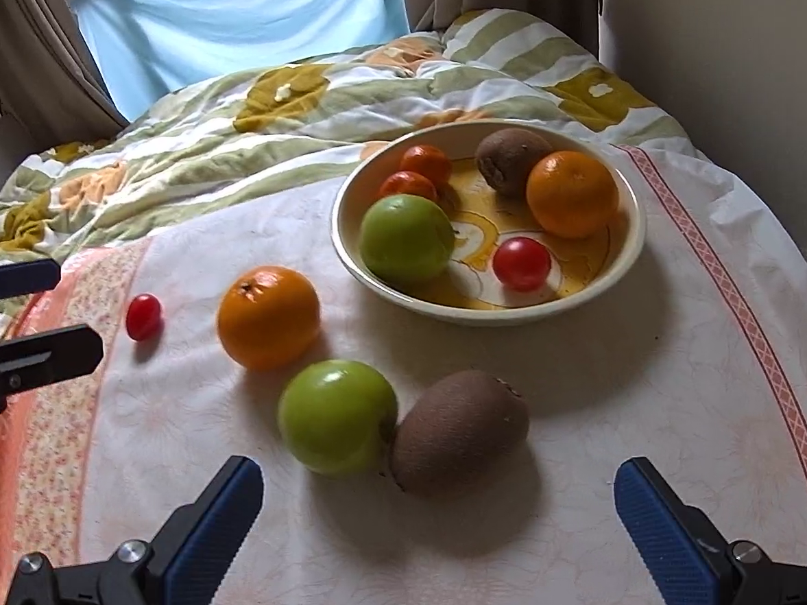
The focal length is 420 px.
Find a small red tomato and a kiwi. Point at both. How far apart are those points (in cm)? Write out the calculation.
Small red tomato: at (520, 262), depth ≈ 22.1 cm
Kiwi: at (470, 417), depth ≈ 17.0 cm
Gap in the image plane ≈ 8.0 cm
Depth gap = 22.1 - 17.0 = 5.1 cm
Total distance = sqrt(gap in the image plane^2 + depth gap^2) = sqrt(8.0^2 + 5.1^2) = 9.5 cm
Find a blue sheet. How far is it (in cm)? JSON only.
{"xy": [306, 8], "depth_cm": 103.0}
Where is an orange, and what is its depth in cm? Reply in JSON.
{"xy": [269, 315], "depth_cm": 20.2}
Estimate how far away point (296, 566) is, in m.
0.172
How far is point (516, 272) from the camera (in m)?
0.222
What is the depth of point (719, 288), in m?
0.233
